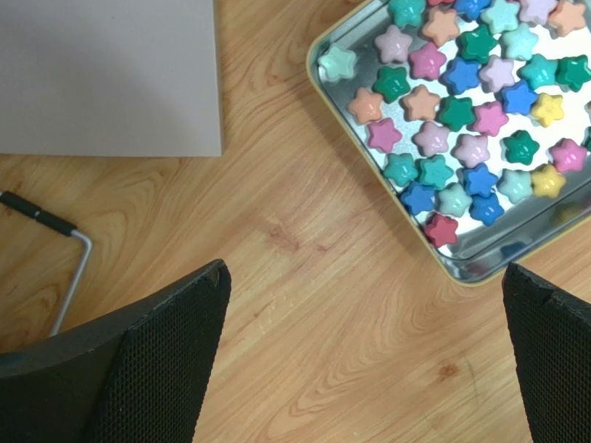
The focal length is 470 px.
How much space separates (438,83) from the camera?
0.30 meters

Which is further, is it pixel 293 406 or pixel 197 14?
pixel 293 406

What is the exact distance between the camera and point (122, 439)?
0.09m

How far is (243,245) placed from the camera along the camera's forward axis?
36.9 cm

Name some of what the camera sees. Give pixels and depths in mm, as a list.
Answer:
- grey board (59,43): 330 mm

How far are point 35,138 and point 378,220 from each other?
24.6 cm

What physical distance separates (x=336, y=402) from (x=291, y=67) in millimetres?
265

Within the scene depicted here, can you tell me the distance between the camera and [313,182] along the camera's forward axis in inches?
13.66

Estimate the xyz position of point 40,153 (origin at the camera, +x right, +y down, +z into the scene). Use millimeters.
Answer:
(-175, -48, 354)

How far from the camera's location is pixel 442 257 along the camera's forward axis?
1.046 feet

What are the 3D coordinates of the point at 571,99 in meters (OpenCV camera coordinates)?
(0.185, -0.082, 0.291)

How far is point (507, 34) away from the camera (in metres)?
0.28

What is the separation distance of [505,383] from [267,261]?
0.700ft

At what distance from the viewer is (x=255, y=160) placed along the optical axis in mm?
351

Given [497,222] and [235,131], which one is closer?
[497,222]

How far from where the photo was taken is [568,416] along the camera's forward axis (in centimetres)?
9.2

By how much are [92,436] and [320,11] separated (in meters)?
0.30
